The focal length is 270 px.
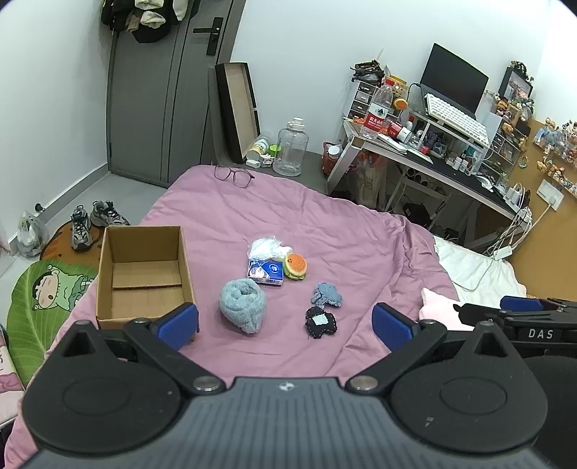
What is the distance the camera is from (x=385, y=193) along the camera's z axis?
1.241 m

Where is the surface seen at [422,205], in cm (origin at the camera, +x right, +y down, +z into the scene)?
(78.7, -20.1, 139.3)

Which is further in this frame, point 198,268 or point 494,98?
point 494,98

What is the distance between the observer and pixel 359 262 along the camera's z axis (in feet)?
2.225

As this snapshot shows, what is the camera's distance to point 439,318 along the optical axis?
51.2cm

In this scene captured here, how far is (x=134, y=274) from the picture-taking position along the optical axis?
0.474 metres

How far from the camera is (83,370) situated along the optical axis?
5.2cm

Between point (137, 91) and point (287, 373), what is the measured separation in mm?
1610

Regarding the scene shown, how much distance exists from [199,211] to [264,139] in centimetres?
63.6

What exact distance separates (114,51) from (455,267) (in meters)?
2.038

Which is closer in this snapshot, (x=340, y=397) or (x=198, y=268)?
(x=340, y=397)

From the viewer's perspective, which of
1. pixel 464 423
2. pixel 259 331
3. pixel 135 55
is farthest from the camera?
pixel 135 55

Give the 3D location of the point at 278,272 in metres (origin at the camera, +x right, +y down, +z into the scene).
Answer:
(-0.014, 0.067, 0.566)

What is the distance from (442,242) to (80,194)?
1.923 metres

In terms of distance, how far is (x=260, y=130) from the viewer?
132.1 cm

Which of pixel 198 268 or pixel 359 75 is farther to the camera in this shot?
pixel 359 75

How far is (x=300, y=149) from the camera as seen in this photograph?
1.004 meters

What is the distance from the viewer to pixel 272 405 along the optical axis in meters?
0.052

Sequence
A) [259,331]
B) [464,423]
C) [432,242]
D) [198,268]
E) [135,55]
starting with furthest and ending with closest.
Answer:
[135,55], [432,242], [198,268], [259,331], [464,423]

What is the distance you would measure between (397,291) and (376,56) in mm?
1051

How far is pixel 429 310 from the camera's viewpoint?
0.538 m

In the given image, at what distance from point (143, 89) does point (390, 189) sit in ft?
4.833

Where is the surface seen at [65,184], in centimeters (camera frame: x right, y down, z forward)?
(-127.4, -32.6, 114.2)
